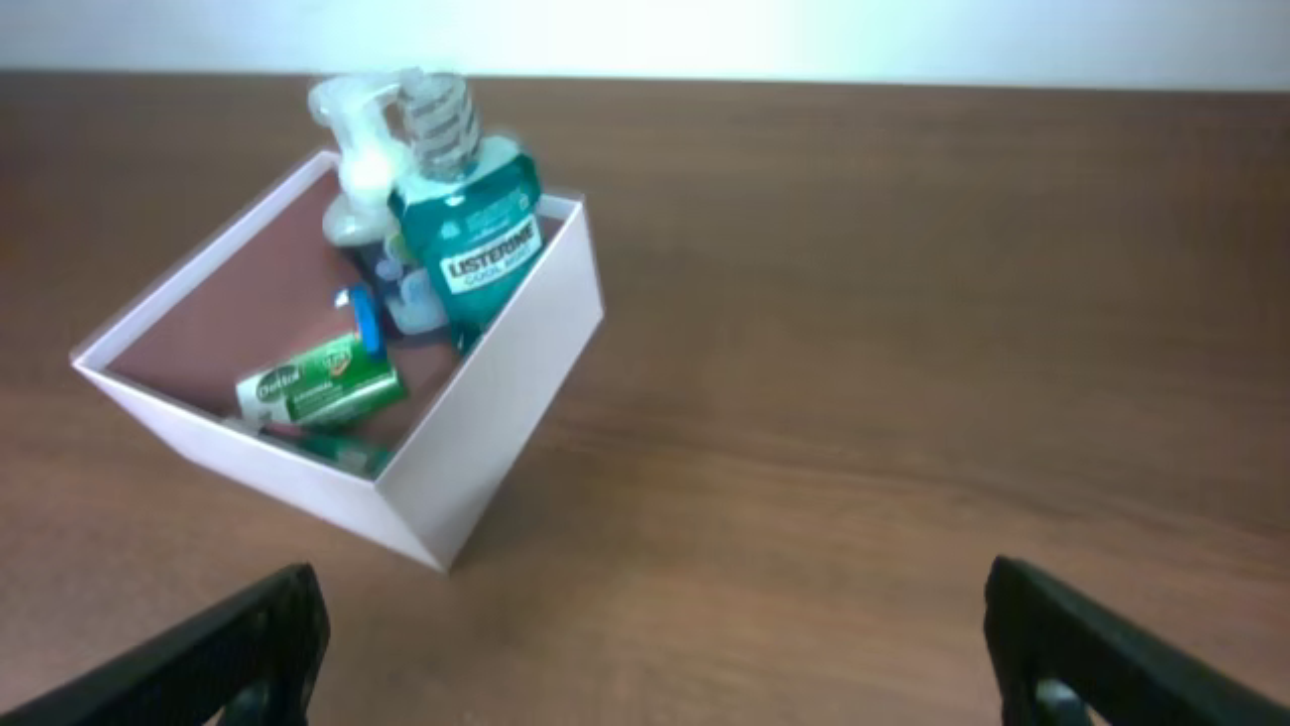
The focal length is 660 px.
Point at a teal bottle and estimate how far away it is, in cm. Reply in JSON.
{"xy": [464, 204], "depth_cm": 32.0}
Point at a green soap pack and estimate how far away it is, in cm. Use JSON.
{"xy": [333, 384], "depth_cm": 38.1}
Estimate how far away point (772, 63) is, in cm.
60.2
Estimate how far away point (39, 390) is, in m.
0.440
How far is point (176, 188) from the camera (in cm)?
58.5
